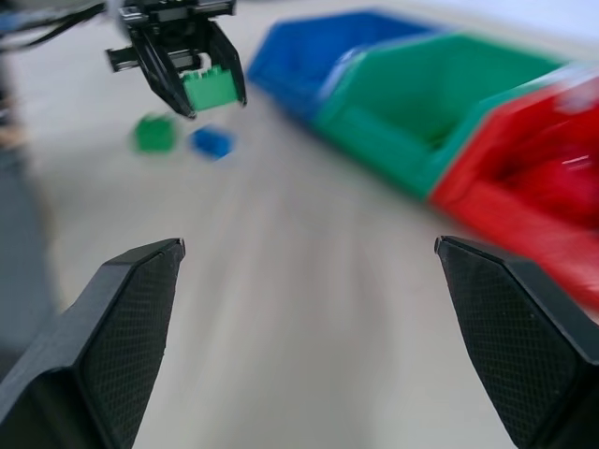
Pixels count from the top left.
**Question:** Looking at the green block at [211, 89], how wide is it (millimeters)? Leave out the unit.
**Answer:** 30

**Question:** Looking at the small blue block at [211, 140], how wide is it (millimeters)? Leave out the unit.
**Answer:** 35

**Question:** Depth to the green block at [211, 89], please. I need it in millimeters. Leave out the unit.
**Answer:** 230

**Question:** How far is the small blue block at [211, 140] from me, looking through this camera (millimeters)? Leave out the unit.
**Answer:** 304

